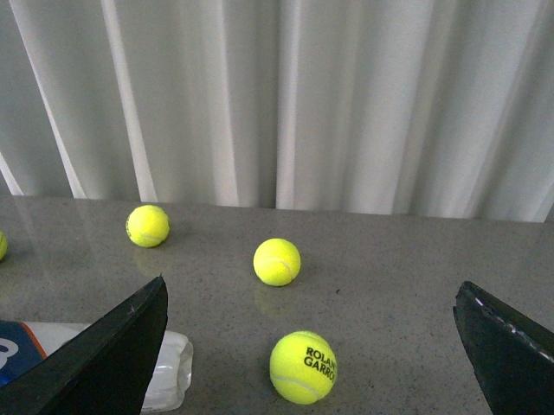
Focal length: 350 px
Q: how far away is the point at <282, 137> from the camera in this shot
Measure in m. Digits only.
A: 0.623
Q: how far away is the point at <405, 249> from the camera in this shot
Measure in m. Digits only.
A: 0.592
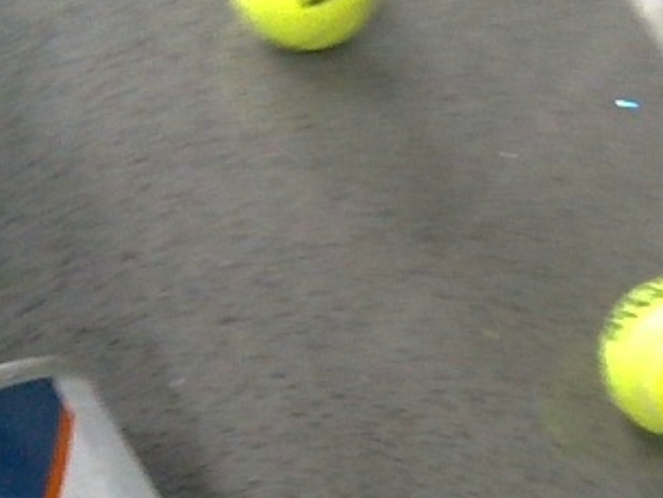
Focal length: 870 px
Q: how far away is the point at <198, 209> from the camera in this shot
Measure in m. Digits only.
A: 0.377
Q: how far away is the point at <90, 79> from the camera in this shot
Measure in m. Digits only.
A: 0.399
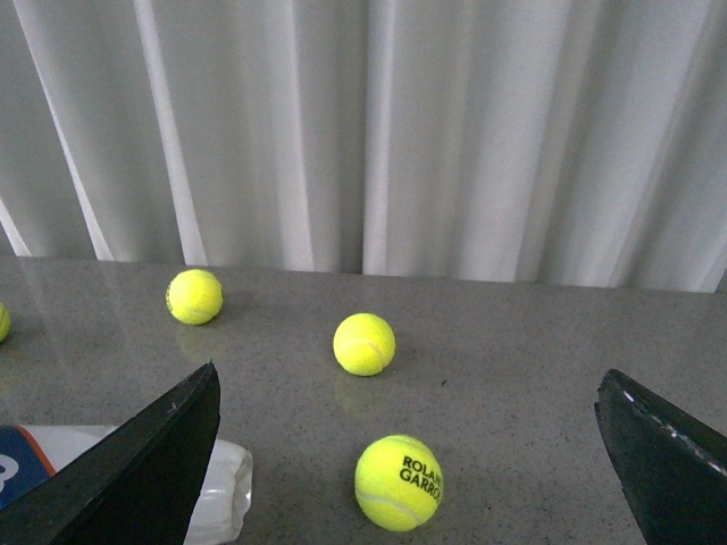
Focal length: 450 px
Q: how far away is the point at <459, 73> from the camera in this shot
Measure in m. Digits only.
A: 0.562
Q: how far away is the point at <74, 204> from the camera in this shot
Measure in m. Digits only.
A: 0.692
